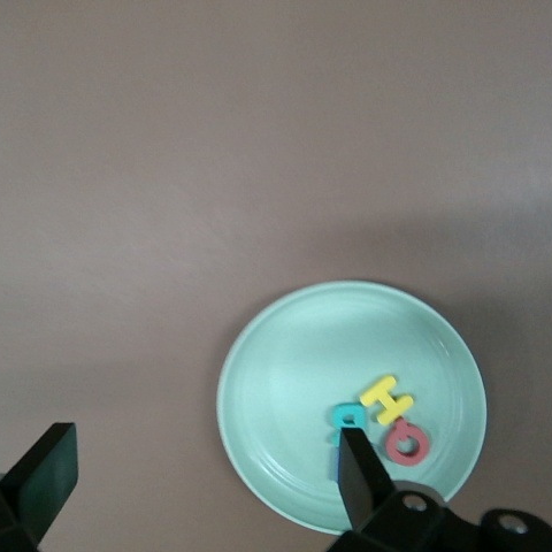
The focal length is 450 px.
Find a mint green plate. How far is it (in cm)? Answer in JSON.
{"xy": [323, 342], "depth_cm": 35.7}
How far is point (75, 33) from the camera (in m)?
0.37
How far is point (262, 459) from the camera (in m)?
0.37
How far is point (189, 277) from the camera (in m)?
0.37
